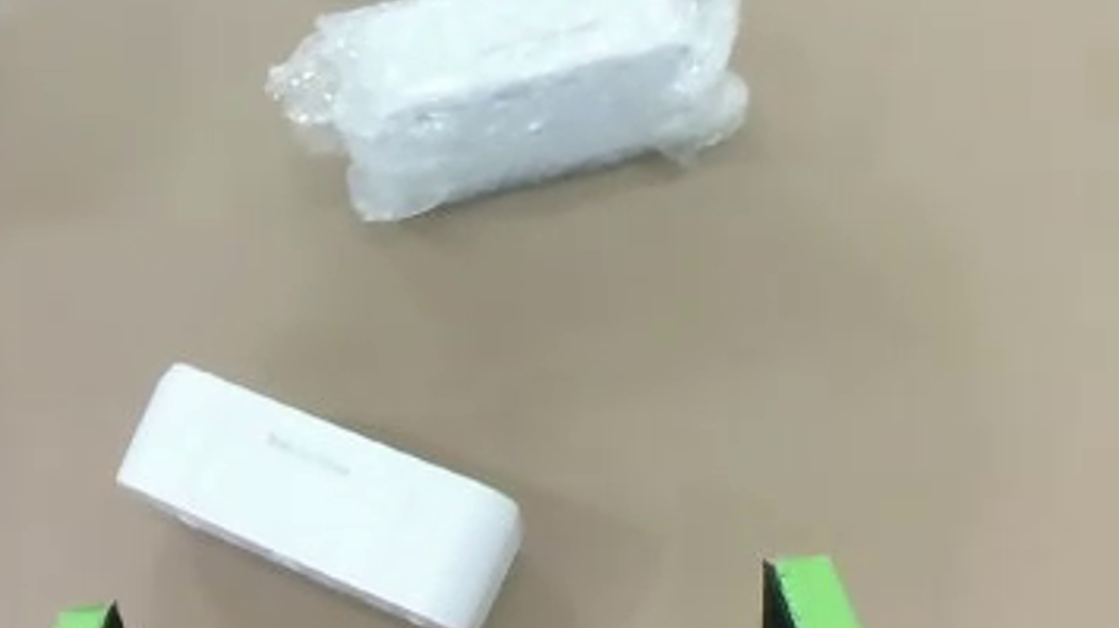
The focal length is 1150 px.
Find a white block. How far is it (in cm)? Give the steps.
Position in the image: (395, 531)
Opposite edges: (142, 419), (502, 579)
Size in pixels = sqrt((502 - 142)^2 + (579 - 419)^2) = 394 px
Physical size ≈ 13.5 cm
Depth = focal length * physical size / size in pixels = 1150 * 13.5 / 394 = 39.4 cm
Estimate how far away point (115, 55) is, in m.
0.54
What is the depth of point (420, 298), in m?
0.47
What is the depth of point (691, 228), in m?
0.47
